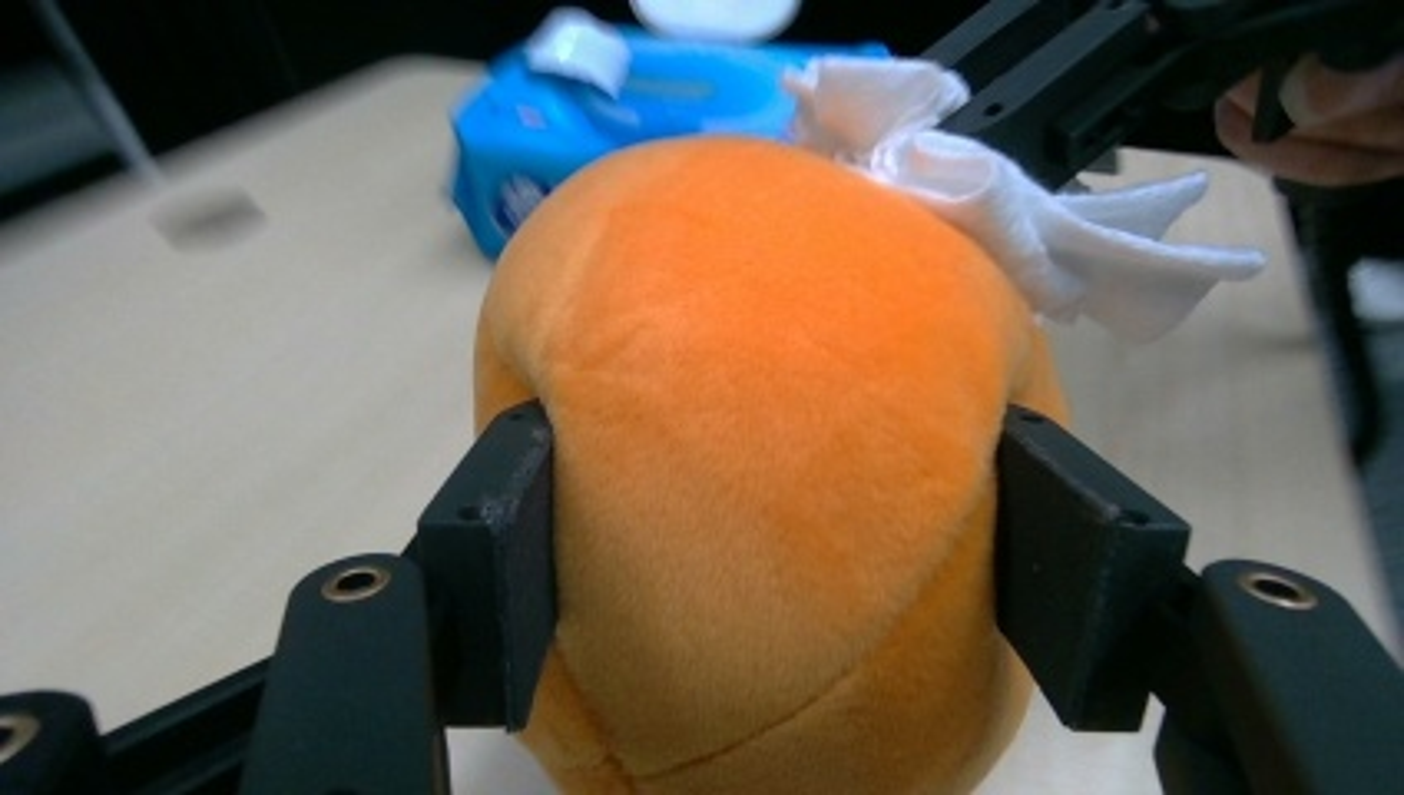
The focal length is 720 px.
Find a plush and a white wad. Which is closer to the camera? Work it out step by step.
Plush: pixel (763, 432), depth ≈ 7.6 cm
White wad: pixel (995, 183), depth ≈ 11.0 cm
Compare the depths: 7.6 < 11.0
Closer to the camera: plush
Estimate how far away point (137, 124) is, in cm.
163.6
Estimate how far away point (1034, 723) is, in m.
0.172
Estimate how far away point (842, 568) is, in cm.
7.4
